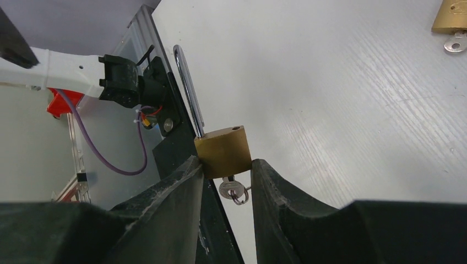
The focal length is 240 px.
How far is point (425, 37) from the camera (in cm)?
26.5
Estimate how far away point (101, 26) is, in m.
0.664
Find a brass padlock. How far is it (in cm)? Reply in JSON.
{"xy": [450, 24], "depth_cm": 24.2}
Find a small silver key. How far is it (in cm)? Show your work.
Pixel: (231, 185)
Endpoints: (223, 182), (239, 197)
Size in the image = √((239 - 223)² + (197 - 182)²) = 22 px
Actual size ≈ 1.5 cm
Depth = focal length · actual size / size in the image = 240 · 1.5 / 22 = 16.4 cm
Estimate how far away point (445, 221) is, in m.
0.032
